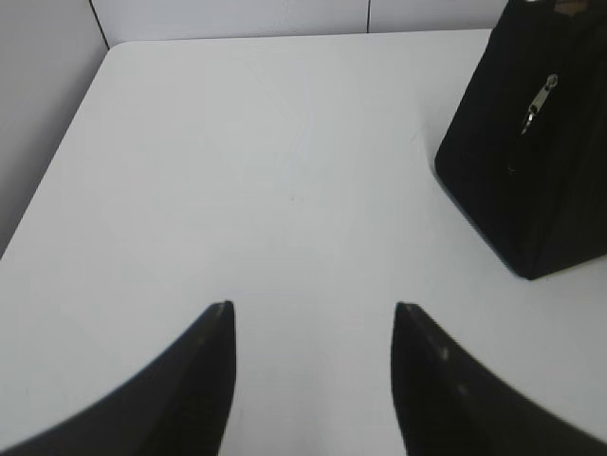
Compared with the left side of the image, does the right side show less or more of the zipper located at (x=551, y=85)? More.
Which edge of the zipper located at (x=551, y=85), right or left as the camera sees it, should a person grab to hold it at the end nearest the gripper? Left.
